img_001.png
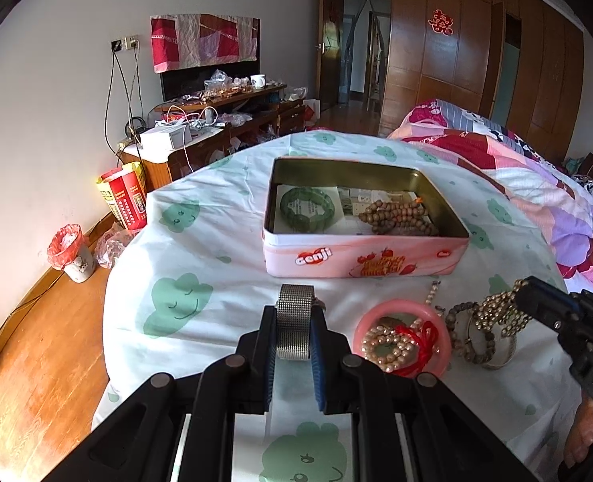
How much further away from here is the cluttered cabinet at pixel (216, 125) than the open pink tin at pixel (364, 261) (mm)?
The depth offset of the cluttered cabinet at pixel (216, 125) relative to the open pink tin at pixel (364, 261) is 929 mm.

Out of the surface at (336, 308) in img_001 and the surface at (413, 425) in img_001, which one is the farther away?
Comparing the surface at (413, 425) in img_001 and the surface at (336, 308) in img_001, the more distant object is the surface at (336, 308) in img_001.

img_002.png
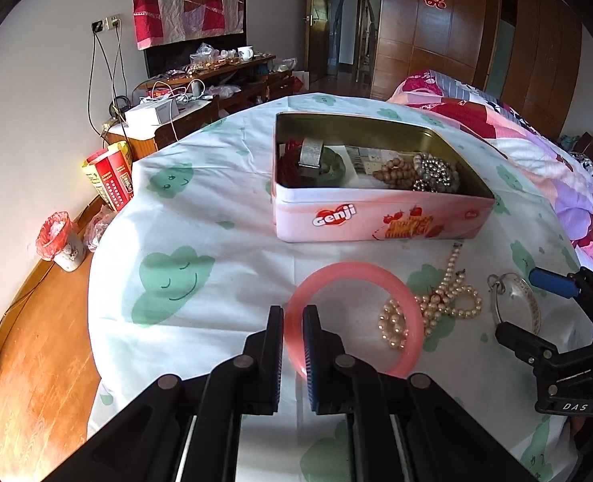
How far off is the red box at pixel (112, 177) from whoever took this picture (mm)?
Relative to the camera, the red box at pixel (112, 177) sits at a depth of 893 mm.

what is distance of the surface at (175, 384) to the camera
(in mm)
The surface at (175, 384) lies at roughly 58 mm from the camera.

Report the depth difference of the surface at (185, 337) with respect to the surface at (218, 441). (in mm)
The depth gap between the surface at (218, 441) and the farther surface at (185, 337) is 76 mm.

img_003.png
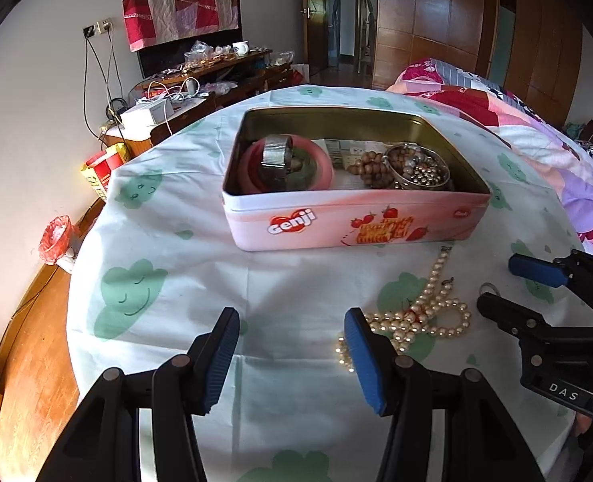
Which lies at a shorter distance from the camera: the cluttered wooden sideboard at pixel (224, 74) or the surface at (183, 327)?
Of the cluttered wooden sideboard at pixel (224, 74) and the surface at (183, 327), nearest the camera position is the surface at (183, 327).

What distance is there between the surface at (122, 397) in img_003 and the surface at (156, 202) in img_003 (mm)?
The surface at (122, 397) in img_003 and the surface at (156, 202) in img_003 are 168 mm apart.

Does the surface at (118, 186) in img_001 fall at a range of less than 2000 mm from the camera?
yes

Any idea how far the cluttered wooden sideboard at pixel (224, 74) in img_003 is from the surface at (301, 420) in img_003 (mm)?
The real-world distance between the cluttered wooden sideboard at pixel (224, 74) in img_003 and the surface at (301, 420) in img_003 is approximately 1755 mm.

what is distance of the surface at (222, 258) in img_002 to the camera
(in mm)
The surface at (222, 258) in img_002 is at a depth of 155 mm.

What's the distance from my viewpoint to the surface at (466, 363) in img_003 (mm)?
The distance between the lens and the surface at (466, 363) in img_003 is 108 mm.

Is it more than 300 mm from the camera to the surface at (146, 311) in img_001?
no

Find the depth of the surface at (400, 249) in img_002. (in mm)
Seen from the camera, the surface at (400, 249) in img_002 lies at a depth of 178 mm.

